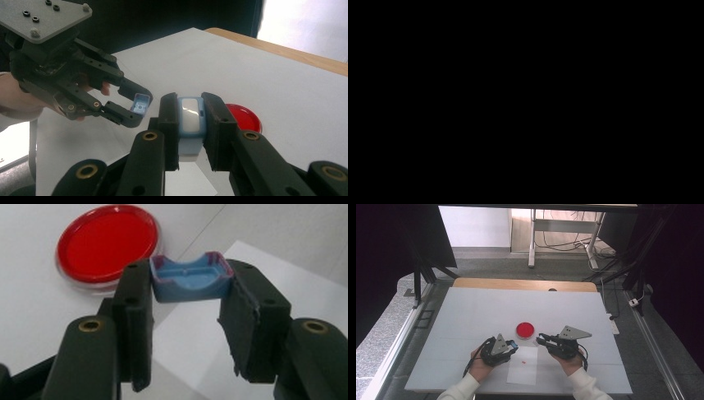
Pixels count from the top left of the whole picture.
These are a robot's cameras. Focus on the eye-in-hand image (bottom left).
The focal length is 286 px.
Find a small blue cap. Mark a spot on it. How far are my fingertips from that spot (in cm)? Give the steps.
Where the fingertips would meet: pixel (180, 298), depth ≈ 10.8 cm
Small blue cap: pixel (185, 282), depth ≈ 8.3 cm
Forward = object depth - fingertip depth = 8.3 - 10.8 = -2.5 cm
Right of the fingertips ≈ 0.0 cm
Down from the fingertips ≈ -0.4 cm
Distance = √(forward² + right² + down²) = √((-2.5)² + 0.0² + (-0.4)²) = 2.5 cm
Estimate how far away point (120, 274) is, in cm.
18.6
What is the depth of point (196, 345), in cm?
16.7
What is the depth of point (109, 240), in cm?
20.9
